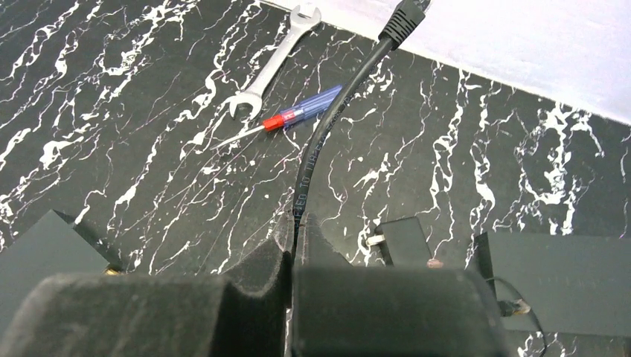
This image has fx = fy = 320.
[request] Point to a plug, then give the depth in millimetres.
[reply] <402, 16>, 155mm
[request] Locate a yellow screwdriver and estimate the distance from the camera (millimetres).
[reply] no yellow screwdriver in this image
